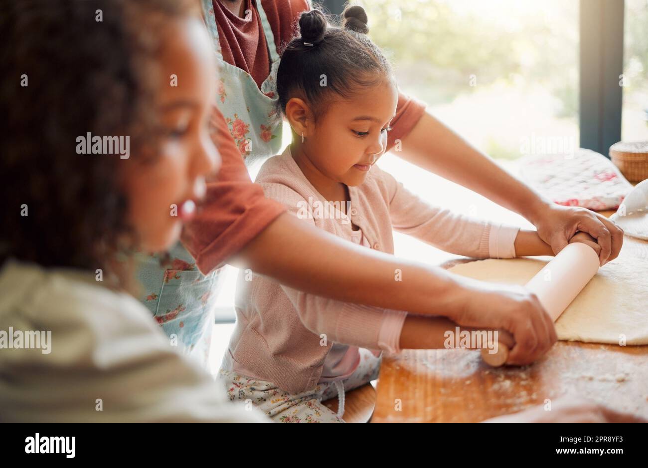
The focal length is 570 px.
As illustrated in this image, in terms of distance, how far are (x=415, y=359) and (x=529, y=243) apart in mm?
467

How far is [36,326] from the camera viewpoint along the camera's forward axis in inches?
17.4

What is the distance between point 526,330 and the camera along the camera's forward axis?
2.62 ft

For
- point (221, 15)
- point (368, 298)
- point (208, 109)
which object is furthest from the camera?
point (221, 15)

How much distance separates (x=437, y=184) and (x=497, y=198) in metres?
1.23

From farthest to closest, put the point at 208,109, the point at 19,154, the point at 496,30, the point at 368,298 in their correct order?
1. the point at 496,30
2. the point at 368,298
3. the point at 208,109
4. the point at 19,154

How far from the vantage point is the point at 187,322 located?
1184mm

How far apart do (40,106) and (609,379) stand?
771mm

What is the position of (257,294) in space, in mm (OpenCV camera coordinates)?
(-124, 112, 1071)

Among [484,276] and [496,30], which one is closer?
[484,276]

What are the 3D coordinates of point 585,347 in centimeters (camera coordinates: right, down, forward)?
(40, 17, 88)

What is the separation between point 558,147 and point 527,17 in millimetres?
503

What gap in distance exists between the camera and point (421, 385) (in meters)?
0.81

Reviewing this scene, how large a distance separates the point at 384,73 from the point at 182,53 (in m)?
0.66

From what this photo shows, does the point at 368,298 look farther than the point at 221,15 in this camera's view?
No

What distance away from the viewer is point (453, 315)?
0.82 metres

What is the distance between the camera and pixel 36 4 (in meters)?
0.47

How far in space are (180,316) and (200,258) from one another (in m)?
0.36

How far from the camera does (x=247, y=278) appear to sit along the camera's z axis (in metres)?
1.08

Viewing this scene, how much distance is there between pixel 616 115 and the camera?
2.15 m

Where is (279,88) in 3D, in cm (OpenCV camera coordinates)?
(-9, -30, 119)

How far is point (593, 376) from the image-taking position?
806 millimetres
